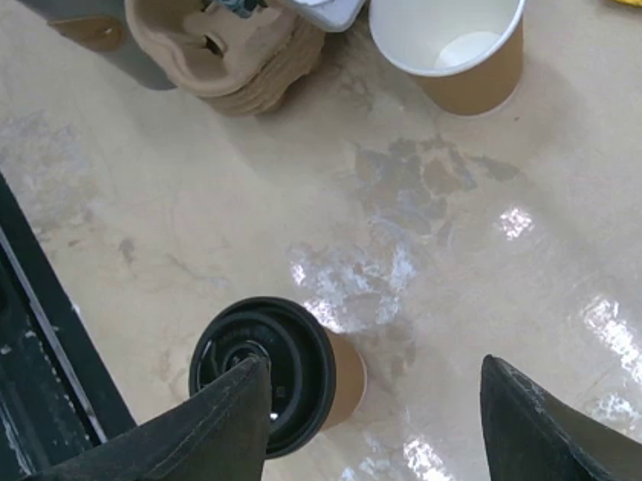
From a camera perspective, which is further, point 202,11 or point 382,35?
point 202,11

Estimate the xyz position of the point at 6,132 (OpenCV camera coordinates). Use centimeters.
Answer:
(-29.6, -10.1, 60.8)

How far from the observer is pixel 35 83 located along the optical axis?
1.988ft

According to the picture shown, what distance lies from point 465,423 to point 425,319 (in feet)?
0.235

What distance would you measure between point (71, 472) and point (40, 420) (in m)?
0.486

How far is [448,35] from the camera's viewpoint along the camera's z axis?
1.364ft

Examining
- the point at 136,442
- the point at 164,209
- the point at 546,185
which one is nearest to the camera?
the point at 136,442

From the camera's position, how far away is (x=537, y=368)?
13.91 inches

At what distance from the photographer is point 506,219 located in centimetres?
38.4

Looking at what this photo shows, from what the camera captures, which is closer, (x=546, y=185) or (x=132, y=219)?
(x=546, y=185)

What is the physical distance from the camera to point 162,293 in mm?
488

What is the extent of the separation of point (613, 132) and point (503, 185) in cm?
7.5

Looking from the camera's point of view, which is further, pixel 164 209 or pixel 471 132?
pixel 164 209

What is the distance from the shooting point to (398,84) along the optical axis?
44.1 centimetres

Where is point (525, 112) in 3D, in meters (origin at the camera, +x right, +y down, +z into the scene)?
(0.135, -0.085, 0.395)

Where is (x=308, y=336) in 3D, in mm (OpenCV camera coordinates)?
(-7, 51, 319)

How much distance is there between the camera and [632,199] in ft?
1.159

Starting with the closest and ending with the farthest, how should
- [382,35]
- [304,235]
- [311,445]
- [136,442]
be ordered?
[136,442] < [382,35] < [311,445] < [304,235]

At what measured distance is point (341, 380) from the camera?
1.082ft

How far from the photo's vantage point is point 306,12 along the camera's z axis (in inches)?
10.02

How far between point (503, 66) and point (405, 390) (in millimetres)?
208

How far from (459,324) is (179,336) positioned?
219 mm
